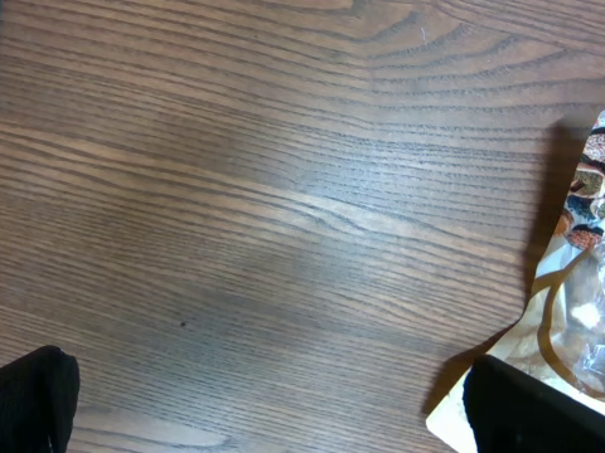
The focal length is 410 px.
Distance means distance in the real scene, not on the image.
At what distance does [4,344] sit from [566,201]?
349mm

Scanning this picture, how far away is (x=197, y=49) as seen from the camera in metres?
0.242

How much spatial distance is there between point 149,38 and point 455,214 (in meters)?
0.215

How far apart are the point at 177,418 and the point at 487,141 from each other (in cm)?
26.0

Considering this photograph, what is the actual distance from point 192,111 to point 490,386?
21.5 cm

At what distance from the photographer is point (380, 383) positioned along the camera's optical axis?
263 mm

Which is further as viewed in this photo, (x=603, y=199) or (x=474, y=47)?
(x=474, y=47)

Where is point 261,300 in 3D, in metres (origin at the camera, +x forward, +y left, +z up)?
(0.254, 0.026, -0.046)

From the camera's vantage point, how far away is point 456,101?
257 millimetres

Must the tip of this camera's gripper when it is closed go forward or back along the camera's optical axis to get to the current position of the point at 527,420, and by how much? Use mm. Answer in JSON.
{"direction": "back", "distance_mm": 17}

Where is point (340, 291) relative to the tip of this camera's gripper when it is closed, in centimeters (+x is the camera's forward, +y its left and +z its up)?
(16.3, -3.2, -0.6)

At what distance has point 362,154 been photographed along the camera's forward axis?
25.4 centimetres

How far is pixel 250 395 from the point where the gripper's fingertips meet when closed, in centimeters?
18.0

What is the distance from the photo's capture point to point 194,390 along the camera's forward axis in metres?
0.254

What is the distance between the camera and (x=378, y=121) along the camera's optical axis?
0.253m

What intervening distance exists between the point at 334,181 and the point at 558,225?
13.1 centimetres

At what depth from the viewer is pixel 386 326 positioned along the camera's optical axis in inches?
10.30

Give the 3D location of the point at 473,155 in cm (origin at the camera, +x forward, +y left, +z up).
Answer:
(25.9, -10.4, 4.4)

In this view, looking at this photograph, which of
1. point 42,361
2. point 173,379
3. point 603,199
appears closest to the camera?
point 42,361

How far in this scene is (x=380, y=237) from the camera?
0.258 metres

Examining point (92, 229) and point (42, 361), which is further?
point (92, 229)

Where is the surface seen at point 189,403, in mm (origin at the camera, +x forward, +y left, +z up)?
(254, 72, -113)

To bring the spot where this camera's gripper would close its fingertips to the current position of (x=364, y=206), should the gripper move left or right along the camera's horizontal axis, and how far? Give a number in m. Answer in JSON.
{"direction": "right", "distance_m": 0.047}

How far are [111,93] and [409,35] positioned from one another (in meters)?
0.183

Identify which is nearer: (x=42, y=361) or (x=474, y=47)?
(x=42, y=361)

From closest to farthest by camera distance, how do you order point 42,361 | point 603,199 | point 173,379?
point 42,361 < point 603,199 < point 173,379

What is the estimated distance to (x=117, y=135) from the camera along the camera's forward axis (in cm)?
24.1
